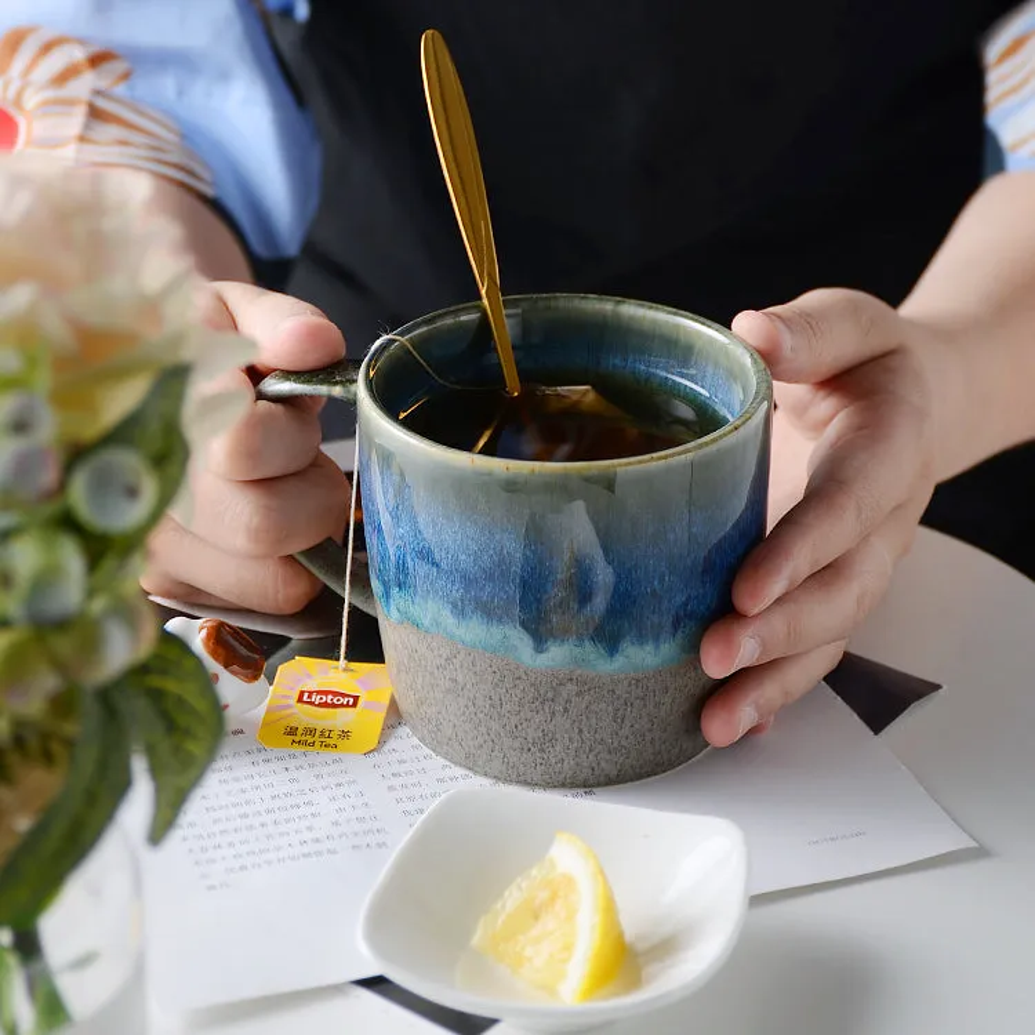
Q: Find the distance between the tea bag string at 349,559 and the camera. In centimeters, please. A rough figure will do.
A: 48 cm
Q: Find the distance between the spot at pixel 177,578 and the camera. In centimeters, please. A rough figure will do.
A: 52 cm
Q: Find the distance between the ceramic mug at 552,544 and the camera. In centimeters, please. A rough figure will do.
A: 41 cm
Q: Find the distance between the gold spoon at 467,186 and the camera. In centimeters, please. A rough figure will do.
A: 47 cm
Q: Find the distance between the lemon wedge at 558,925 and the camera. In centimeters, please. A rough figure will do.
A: 39 cm
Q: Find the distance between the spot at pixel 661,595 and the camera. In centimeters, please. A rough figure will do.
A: 43 cm
